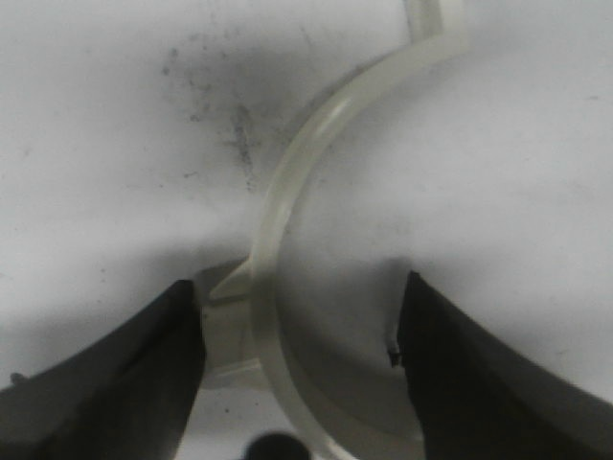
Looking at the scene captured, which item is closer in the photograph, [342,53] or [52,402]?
[52,402]

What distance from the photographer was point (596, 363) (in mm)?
139

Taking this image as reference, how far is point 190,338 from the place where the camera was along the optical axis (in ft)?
0.346

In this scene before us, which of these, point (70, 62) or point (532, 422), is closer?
point (532, 422)

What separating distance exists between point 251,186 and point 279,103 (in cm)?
2.2

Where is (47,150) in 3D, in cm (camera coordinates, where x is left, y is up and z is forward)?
(6.3, 1.4, 11.6)

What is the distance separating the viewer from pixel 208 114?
11.8 centimetres

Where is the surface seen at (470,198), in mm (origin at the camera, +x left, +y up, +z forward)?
(-44, 3, 128)

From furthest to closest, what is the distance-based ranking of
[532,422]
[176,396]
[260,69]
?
[260,69] > [176,396] > [532,422]

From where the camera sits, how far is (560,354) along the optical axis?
5.41 inches

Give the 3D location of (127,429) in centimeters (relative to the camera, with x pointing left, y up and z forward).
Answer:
(2.9, -3.6, 7.7)

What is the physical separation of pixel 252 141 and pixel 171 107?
2.1 centimetres

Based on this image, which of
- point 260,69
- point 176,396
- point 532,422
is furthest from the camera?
point 260,69

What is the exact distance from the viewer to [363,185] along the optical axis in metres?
0.125

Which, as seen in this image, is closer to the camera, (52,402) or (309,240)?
(52,402)

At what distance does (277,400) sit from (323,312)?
0.082 ft

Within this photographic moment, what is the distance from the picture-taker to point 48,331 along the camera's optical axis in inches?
4.79

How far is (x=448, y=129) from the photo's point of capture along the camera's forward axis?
0.410ft

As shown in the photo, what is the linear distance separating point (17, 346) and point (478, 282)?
0.405 feet

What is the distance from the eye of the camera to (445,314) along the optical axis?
0.326 ft

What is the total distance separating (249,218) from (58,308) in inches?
2.11

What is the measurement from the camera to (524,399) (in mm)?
70

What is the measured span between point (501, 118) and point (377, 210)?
0.134ft
